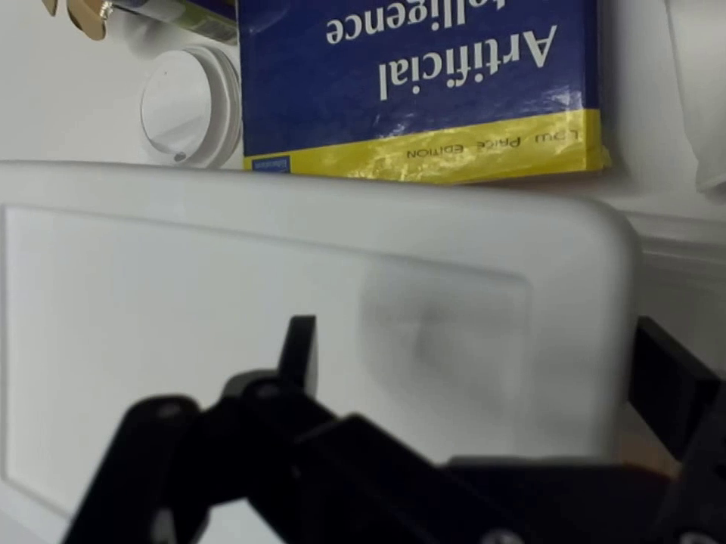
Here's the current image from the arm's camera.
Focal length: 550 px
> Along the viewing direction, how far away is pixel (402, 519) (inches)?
Somewhere near 3.0in.
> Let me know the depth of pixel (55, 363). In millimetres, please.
It's about 256mm away.
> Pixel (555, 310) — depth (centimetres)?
I'd say 14.6cm.
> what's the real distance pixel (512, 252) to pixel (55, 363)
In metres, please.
Roughly 0.216m.
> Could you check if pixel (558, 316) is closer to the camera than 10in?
Yes
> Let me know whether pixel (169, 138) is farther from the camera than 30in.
No
